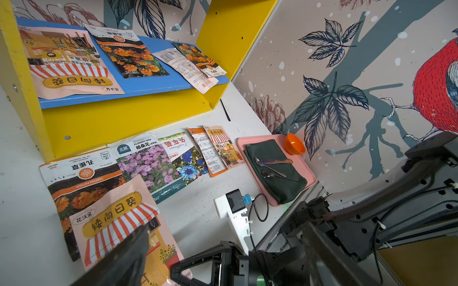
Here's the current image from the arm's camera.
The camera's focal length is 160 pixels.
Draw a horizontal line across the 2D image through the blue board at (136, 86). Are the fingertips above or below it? below
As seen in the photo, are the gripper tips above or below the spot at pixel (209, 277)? above
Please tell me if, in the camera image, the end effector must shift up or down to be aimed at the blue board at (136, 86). up
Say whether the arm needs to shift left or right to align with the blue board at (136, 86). left
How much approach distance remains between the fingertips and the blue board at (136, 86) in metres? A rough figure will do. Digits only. 0.28
